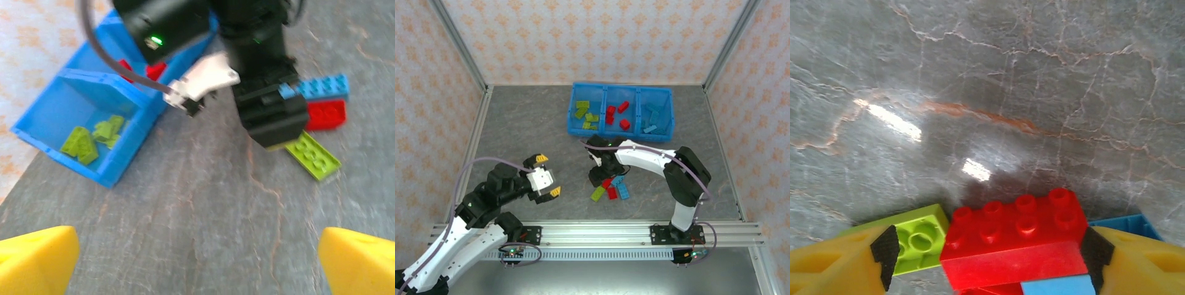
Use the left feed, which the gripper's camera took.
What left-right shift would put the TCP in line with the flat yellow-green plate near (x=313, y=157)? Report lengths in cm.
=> 14.1cm right
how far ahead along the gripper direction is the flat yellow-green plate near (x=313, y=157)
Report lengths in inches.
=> 7.7in
